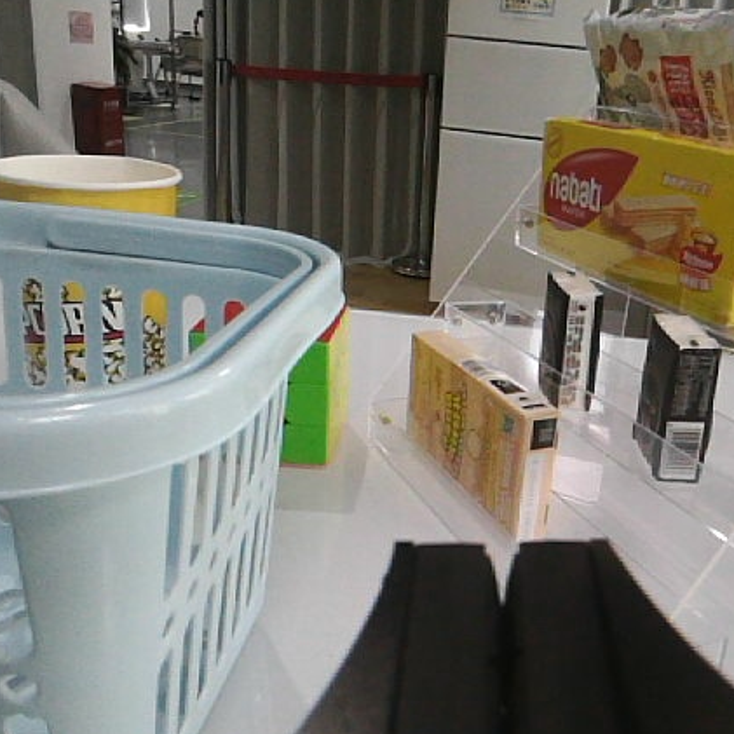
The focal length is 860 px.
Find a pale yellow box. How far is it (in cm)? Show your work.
Location: (687, 220)
Endpoints: (651, 298), (677, 138)
Size in the image = sqrt((677 - 651)^2 + (298 - 138)^2) = 162 px
True size ≈ 9.2 cm
Depth = focal length * true size / size in the image = 860 * 9.2 / 162 = 48.8 cm
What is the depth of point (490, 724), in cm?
7.9
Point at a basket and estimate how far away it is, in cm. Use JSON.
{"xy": [105, 454], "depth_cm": 20.6}
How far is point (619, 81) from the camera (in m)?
0.566
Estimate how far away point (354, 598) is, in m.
0.451
